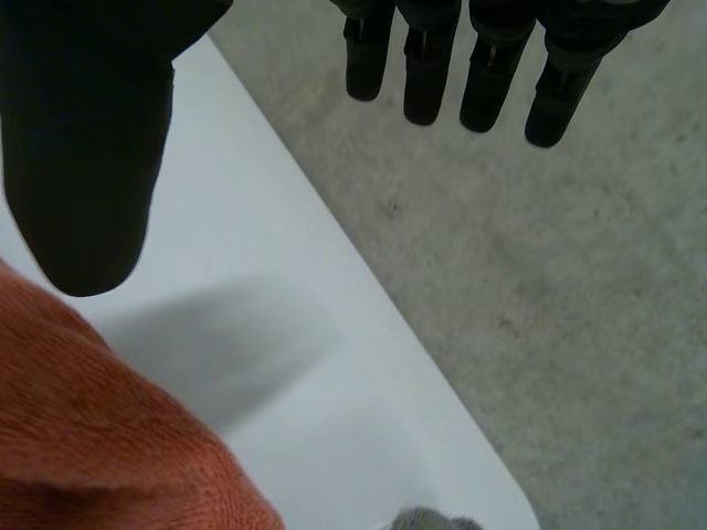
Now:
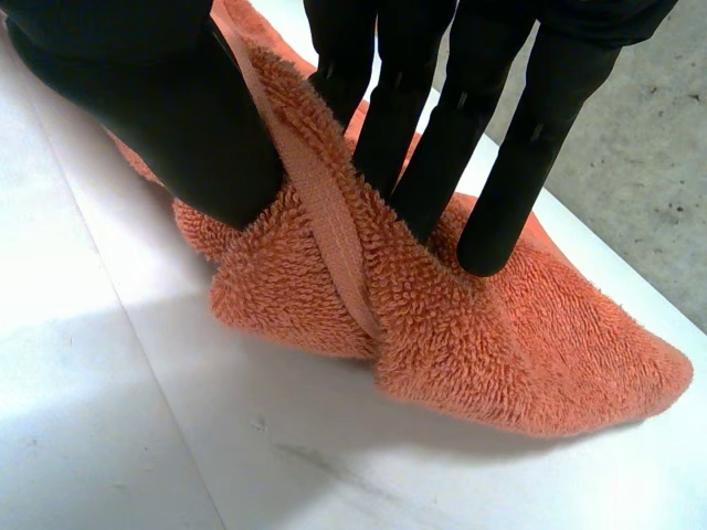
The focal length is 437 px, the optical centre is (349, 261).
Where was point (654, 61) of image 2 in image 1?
[393, 77]
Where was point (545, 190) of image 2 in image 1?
[301, 172]
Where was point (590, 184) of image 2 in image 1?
[336, 174]
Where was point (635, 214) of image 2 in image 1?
[365, 206]
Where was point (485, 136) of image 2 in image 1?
[258, 109]
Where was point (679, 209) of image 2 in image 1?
[395, 207]
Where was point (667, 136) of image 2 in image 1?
[394, 144]
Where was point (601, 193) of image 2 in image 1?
[343, 183]
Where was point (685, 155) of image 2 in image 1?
[404, 162]
